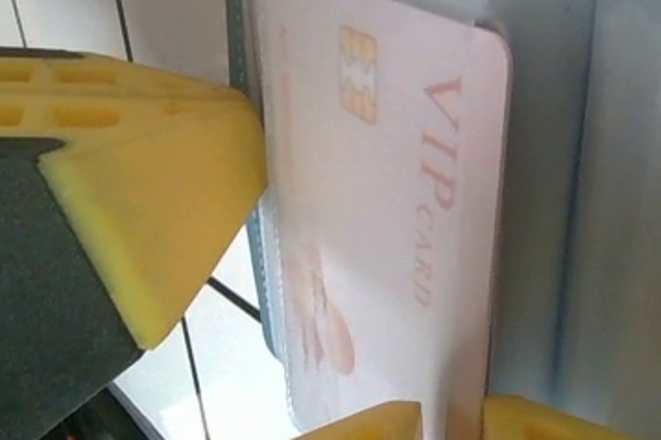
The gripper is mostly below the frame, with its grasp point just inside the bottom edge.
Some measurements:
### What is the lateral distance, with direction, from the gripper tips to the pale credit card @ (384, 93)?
Left by 0.8cm

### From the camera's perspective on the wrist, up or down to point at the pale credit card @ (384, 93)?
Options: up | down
up

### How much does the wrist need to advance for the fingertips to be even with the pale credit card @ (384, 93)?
1.5cm

